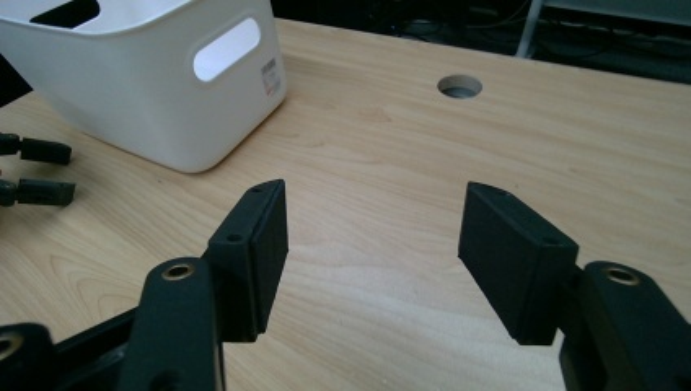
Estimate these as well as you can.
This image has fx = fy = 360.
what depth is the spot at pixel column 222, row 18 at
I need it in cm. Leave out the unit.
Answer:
28.7
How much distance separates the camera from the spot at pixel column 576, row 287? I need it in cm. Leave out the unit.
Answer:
7.1
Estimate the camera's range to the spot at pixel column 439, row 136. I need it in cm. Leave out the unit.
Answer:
35.2
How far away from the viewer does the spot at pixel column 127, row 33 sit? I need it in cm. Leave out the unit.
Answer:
23.8
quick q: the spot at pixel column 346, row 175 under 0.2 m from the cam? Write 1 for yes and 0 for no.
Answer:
0
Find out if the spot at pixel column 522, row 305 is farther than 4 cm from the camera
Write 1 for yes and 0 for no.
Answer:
1
